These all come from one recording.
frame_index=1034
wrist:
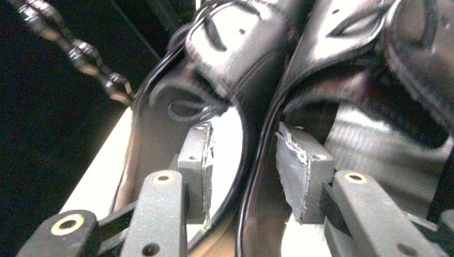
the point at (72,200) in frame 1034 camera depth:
43.0 cm
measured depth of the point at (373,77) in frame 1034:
8.0 cm
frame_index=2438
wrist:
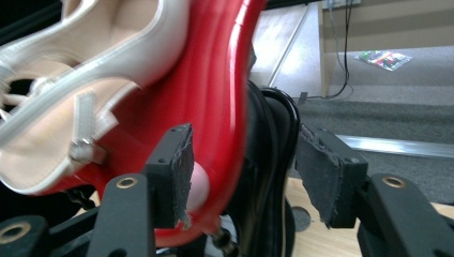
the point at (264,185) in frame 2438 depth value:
29.9 cm
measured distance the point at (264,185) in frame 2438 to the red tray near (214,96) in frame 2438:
17.0 cm
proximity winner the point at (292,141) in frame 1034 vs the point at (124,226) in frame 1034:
the point at (124,226) in frame 1034
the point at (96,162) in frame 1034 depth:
46.2 cm
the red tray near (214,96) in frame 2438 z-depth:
17.3 cm
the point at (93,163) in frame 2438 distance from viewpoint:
20.6 cm
